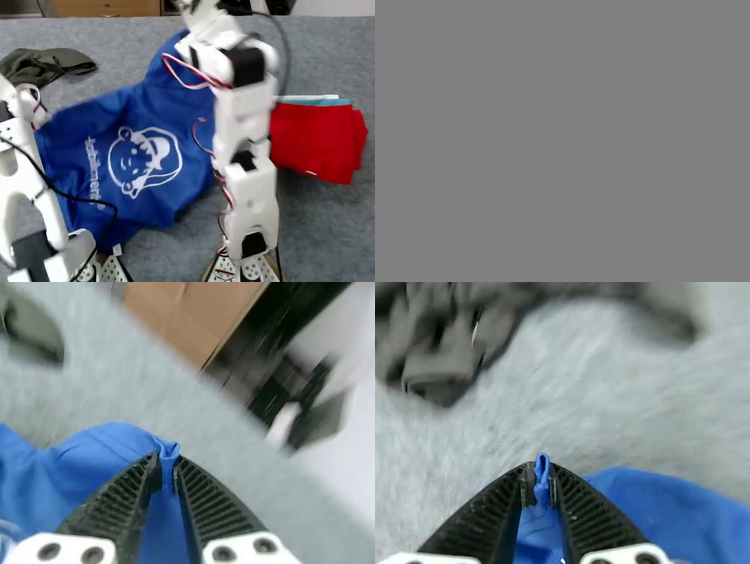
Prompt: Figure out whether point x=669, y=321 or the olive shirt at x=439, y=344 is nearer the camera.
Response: olive shirt at x=439, y=344

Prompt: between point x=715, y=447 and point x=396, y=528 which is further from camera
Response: point x=715, y=447

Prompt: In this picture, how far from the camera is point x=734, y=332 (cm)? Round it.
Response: 28

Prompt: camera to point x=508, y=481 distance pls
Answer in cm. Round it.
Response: 12

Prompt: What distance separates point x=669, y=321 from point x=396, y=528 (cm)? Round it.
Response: 30

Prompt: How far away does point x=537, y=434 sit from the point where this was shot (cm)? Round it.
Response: 25

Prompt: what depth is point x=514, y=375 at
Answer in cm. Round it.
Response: 25

